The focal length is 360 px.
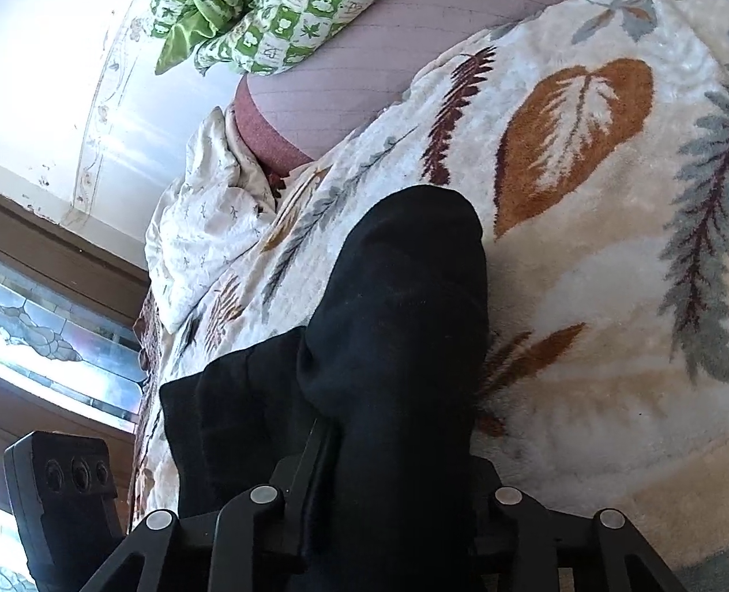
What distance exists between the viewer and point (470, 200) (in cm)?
20.9

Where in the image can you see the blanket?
[645, 313]

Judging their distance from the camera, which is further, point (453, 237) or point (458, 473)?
point (453, 237)

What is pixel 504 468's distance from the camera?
0.114 metres

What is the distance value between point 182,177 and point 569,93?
0.773 meters

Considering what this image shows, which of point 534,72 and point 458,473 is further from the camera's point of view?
point 534,72

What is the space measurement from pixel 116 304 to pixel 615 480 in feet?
4.524

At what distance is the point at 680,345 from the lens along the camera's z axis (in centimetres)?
8.7

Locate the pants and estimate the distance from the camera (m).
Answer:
[402,370], 0.099 m

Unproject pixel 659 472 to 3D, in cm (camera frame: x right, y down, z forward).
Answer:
(9.4, 5.3, 7.3)

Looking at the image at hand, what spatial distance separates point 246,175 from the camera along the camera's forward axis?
552mm

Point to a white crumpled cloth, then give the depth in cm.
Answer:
(201,225), 53.6 cm

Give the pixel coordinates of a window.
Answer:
(11,313)

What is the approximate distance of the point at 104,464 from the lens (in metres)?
0.164

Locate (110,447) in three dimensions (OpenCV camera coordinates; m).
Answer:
(-0.829, 0.453, 0.849)

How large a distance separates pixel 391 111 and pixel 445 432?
1.364 ft

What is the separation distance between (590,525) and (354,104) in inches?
20.45

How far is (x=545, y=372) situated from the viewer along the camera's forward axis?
124 mm

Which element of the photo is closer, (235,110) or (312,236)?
(312,236)

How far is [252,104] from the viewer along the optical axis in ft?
1.644

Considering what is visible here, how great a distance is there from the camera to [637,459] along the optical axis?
0.266 feet
